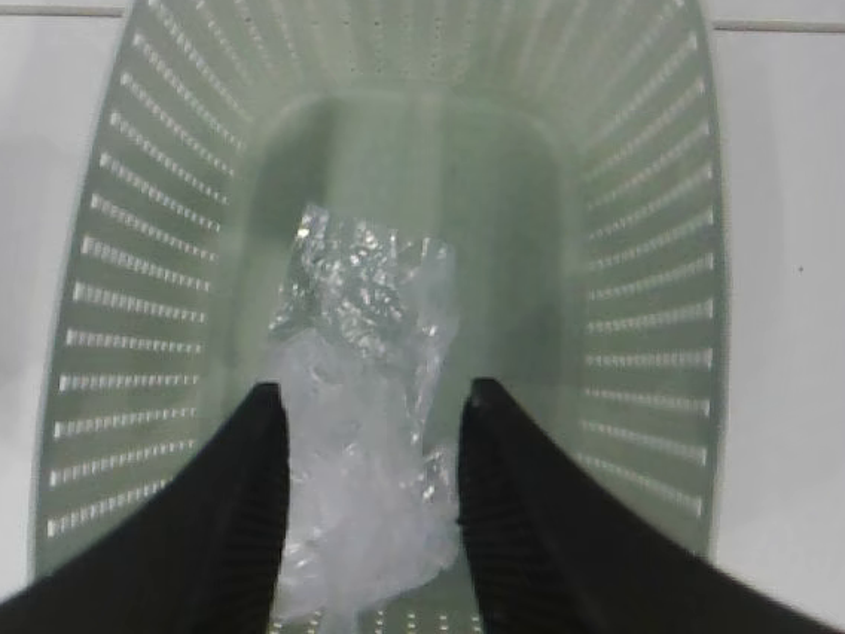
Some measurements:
From the fingertips, the distance to the crumpled plastic sheet at (362,412) comes to 0.137 meters.
